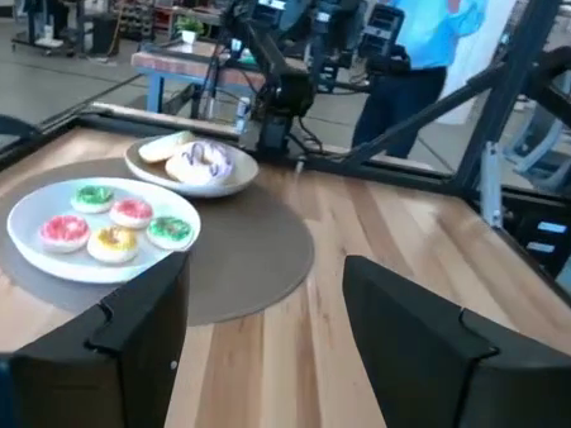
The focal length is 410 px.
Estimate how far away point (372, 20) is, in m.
0.526
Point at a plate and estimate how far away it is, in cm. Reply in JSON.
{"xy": [46, 204], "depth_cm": 47.6}
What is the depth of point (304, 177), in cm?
74.7
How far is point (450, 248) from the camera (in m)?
0.584
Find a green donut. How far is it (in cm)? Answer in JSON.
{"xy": [169, 227], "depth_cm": 46.7}
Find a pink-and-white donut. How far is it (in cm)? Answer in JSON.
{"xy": [200, 163], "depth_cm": 57.1}
